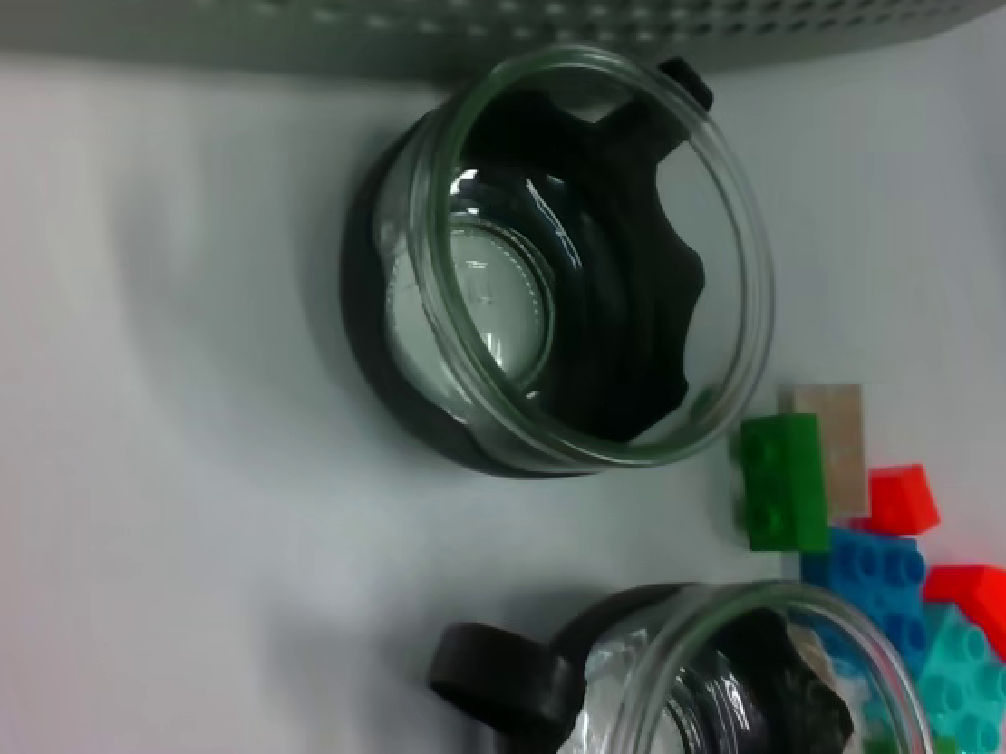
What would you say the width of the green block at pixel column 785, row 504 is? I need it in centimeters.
Something like 1.7 cm.
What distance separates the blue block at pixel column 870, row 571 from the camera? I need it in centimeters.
It's 26.3 cm away.
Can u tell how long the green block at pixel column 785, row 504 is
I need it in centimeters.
Estimated 3.0 cm.
